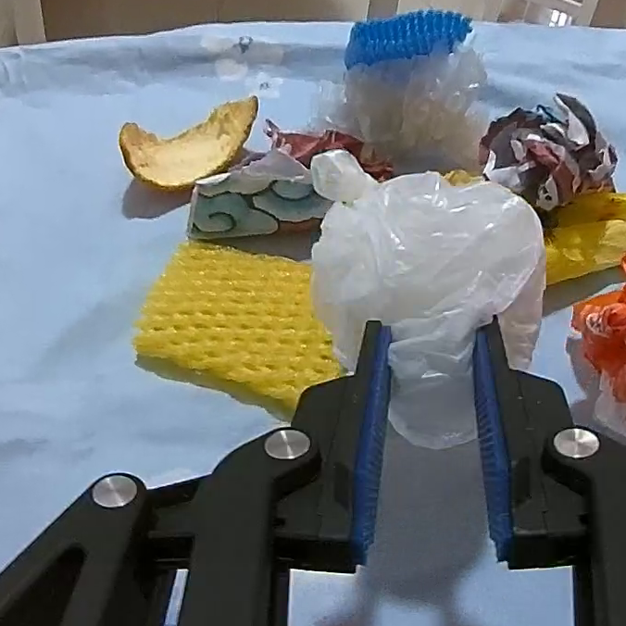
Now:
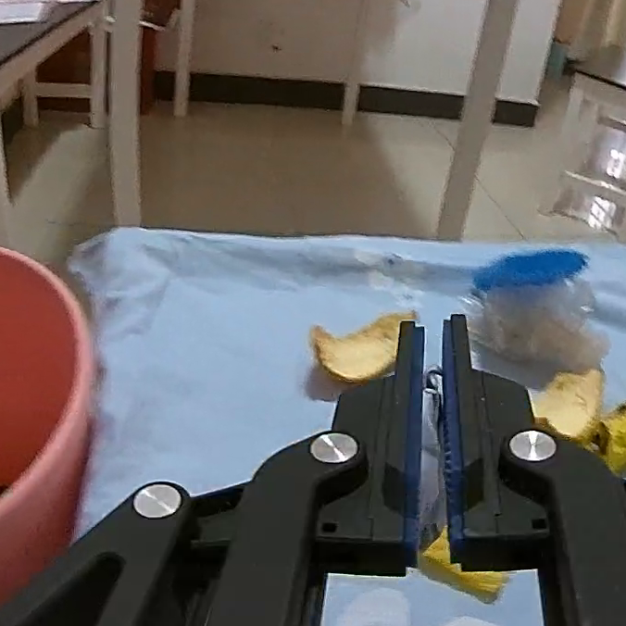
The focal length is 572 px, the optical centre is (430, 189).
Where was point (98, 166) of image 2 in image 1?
[10, 21]
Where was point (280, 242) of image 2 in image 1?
[118, 40]
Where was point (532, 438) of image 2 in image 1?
on the gripper
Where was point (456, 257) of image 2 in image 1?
[327, 37]
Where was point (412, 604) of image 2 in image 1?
hidden
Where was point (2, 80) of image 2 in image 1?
out of view
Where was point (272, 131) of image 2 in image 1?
out of view
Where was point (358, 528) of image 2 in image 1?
on the gripper
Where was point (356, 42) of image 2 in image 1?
out of view
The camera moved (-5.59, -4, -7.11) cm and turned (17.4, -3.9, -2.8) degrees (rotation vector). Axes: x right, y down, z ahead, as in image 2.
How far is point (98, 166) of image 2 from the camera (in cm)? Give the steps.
Same point in image 1: (10, 21)
Lens distortion: too large to triangulate
Depth ~ 140.9 cm
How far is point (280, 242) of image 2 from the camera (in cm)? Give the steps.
Same point in image 1: (118, 40)
Lens distortion: too large to triangulate
Depth ~ 39.1 cm
